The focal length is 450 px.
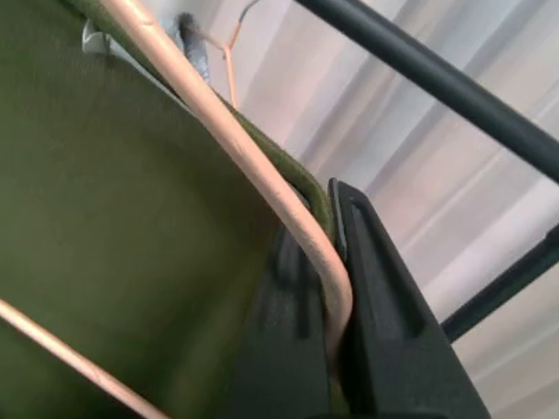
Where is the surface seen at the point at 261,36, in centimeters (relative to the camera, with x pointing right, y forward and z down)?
(-3.8, 96.6, -37.4)

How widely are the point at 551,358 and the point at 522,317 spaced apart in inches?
6.59

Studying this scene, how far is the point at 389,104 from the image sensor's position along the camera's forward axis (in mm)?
935

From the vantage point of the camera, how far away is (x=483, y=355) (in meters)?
1.261

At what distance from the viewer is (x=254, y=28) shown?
0.956m

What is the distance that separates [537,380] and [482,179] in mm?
675

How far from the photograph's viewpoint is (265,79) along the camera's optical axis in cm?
101.5

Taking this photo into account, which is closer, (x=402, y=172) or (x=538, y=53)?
(x=538, y=53)

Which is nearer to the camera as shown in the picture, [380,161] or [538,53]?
[538,53]

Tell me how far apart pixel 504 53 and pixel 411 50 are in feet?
2.054

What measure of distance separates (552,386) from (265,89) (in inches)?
44.84

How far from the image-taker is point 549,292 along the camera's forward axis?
107.6 cm

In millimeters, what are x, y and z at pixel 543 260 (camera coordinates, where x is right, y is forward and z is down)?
(215, 357, 41)

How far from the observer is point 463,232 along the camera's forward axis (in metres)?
1.078

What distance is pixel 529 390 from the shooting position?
127.6cm

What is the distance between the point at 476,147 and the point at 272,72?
473mm

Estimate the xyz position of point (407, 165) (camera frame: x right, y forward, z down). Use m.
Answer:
(0.291, 1.009, -0.100)

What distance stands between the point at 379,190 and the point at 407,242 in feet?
0.578

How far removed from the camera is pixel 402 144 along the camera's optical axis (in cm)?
97.6

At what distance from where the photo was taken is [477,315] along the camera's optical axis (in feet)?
1.312
